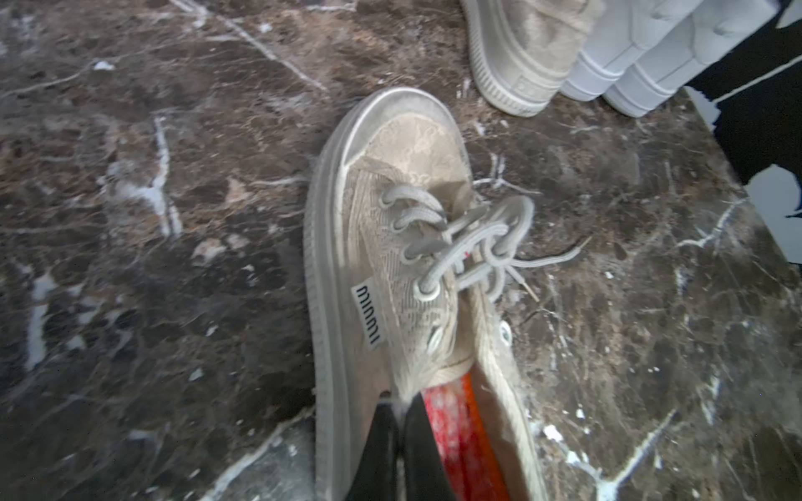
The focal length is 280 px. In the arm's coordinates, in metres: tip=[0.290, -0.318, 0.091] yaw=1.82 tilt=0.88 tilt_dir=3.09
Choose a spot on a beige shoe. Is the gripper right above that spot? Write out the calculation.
Beige shoe: pixel (399, 225)
Going straight down, the gripper lands at: (351, 383)
Error right in the picture ≈ 0.001 m
Error up in the picture ≈ 0.060 m
Picture right, in the arm's axes = (cos(yaw), sin(yaw)) = (cos(1.82), sin(1.82)) = (-0.247, 0.969)
Picture up, in the arm's axes = (-sin(yaw), cos(yaw)) = (-0.969, -0.247)
Move = error right * picture right + error up * picture up = 0.001 * (-0.247, 0.969) + 0.060 * (-0.969, -0.247) = (-0.058, -0.014) m
New position = tip + move = (0.290, -0.318) + (-0.058, -0.014) = (0.232, -0.332) m
Distance to move = sqrt((-0.058)^2 + (-0.014)^2) = 0.060 m
Lined up (within 0.02 m)? 0.060 >= 0.02, so no
